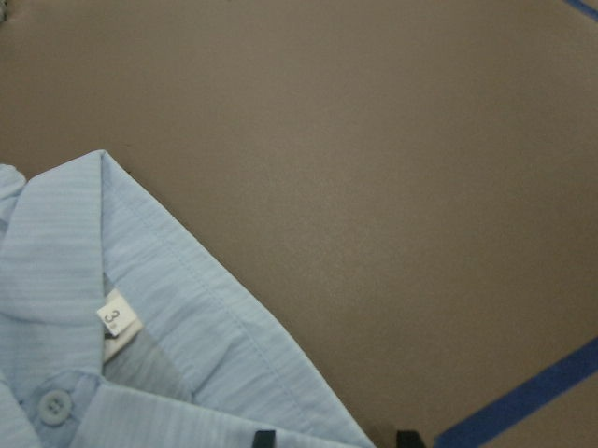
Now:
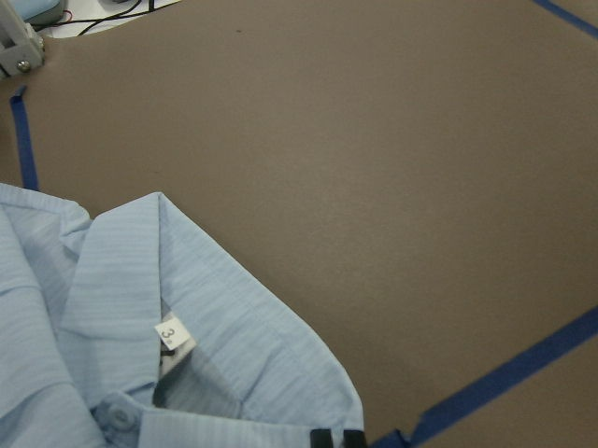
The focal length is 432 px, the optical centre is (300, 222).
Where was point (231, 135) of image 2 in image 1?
[217, 108]
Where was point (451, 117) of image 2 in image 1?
[463, 102]
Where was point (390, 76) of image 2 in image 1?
[396, 55]
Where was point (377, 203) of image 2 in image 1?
[382, 190]
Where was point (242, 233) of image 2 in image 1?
[226, 217]
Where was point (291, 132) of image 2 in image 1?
[285, 108]
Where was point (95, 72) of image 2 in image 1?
[64, 32]
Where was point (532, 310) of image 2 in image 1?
[559, 317]
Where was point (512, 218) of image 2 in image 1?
[533, 214]
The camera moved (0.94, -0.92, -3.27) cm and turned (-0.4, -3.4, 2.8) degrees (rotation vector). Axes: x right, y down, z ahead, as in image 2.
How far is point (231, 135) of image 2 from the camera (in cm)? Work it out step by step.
Match in image 1: (217, 108)
Lens distortion: small
Without the rotation = (217, 108) rotated by (0.4, 3.4, -2.8) degrees = (238, 109)
Disparity in y = 109 - 135 = -26 px
Pixels from centre = 109 - 222 = -113 px
Depth = (focal length * move down - pixels from centre * move ahead) / disparity = (432 * (-0.92) - (-113) * (-3.27)) / (-26) = (-397.44 - 369.51) / (-26) = -766.95 / (-26) = 29.5 cm
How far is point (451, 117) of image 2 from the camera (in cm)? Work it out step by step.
Match in image 1: (463, 102)
Lens distortion: small
Without the rotation = (463, 102) rotated by (0.4, 3.4, -2.8) degrees = (487, 87)
Disparity in x = 487 - 451 = 36 px
Pixels from centre = 487 - 300 = 187 px
Depth = (focal length * move right - pixels from centre * move ahead) / disparity = (432 * 0.94 - 187 * (-3.27)) / 36 = (406.08 - (-611.49)) / 36 = 1017.57 / 36 = 28.3 cm
